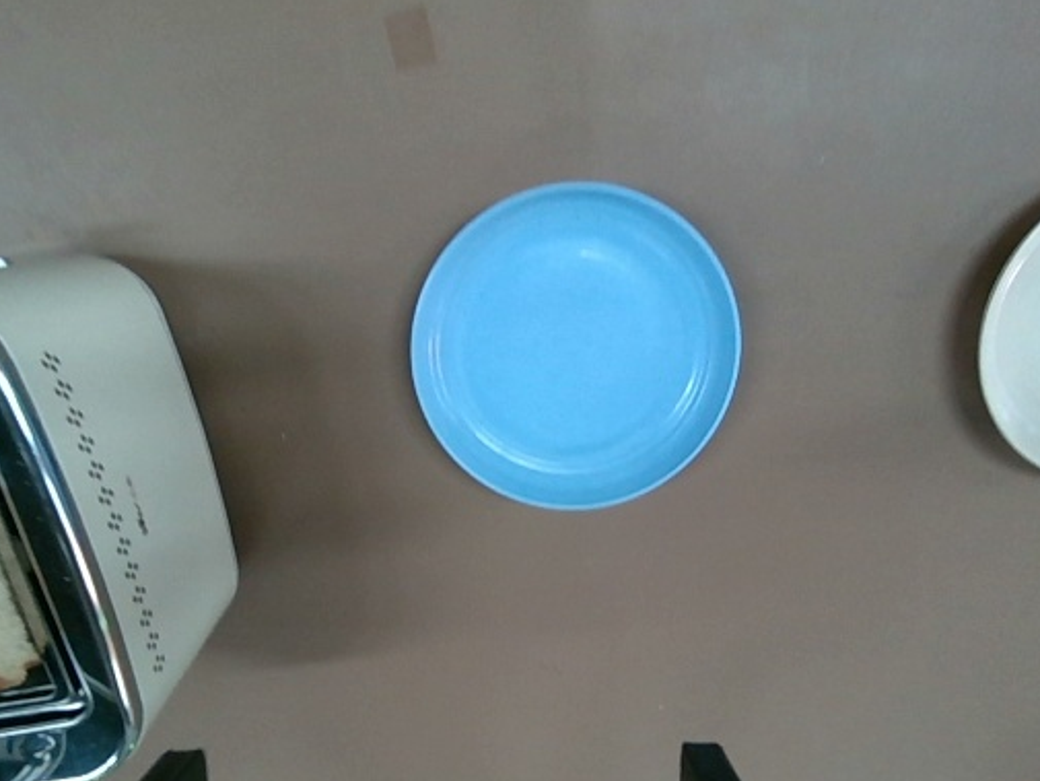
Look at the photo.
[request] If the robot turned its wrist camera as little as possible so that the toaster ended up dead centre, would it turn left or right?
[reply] left
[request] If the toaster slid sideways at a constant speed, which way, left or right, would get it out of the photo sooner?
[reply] left
